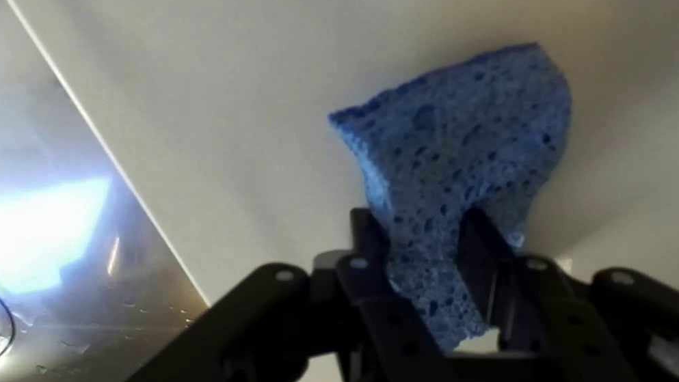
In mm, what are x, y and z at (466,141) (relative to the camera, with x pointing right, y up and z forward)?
(36, 14, 144)

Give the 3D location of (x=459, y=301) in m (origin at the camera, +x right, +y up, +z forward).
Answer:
(0.040, -0.037, 0.169)

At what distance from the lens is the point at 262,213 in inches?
6.62

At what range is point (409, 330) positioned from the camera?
3.70 inches

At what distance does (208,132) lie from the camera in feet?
0.49

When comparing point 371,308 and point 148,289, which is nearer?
point 371,308

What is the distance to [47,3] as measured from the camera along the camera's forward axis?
121 millimetres

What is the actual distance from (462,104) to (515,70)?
0.72 inches

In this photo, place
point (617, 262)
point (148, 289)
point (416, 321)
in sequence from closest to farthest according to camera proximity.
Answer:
point (416, 321), point (617, 262), point (148, 289)

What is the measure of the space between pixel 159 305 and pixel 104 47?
324 millimetres

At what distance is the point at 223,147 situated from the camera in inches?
5.98

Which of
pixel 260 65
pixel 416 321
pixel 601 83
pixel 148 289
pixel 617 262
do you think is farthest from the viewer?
pixel 148 289

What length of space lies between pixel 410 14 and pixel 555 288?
0.08 m

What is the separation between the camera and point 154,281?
1.305 feet

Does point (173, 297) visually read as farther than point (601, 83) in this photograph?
Yes

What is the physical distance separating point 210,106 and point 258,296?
6.2 centimetres

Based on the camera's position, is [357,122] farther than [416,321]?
Yes

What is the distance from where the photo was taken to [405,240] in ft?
0.50

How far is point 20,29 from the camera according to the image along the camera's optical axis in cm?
27.6

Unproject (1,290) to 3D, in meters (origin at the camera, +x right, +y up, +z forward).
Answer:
(-0.260, -0.076, 0.378)

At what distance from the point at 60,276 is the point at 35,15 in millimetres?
313

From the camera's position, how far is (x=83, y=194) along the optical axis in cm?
34.3

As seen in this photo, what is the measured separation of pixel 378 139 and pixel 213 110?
0.05m
